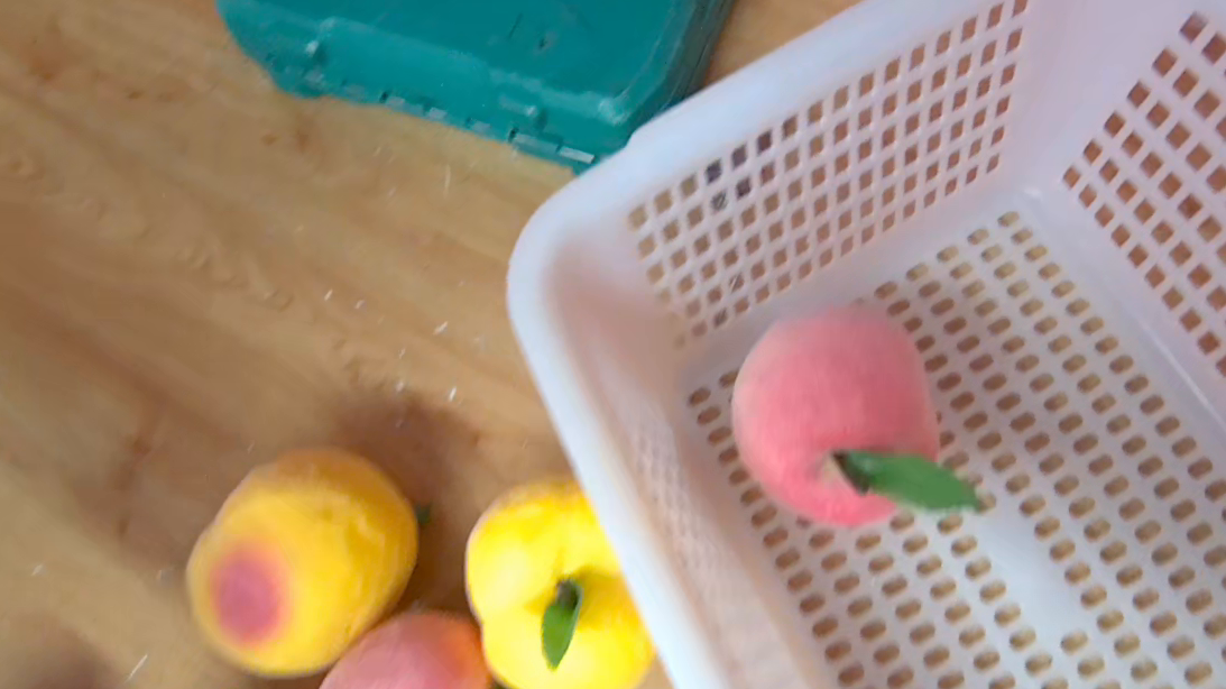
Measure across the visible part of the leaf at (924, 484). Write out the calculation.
True size: about 4.6 cm
Edge pixels: (836, 459), (979, 500)
Apparent size = sqrt((979 - 836)^2 + (500 - 459)^2) = 149 px
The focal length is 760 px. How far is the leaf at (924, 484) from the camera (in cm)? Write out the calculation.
Depth = focal length * true size / apparent size = 760 * 4.6 / 149 = 23.5 cm
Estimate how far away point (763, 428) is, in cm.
25.7
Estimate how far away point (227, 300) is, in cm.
39.1
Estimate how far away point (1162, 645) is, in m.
0.28
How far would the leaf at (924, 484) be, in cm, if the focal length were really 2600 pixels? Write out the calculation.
Depth = focal length * true size / apparent size = 2600 * 4.6 / 149 = 80.3 cm
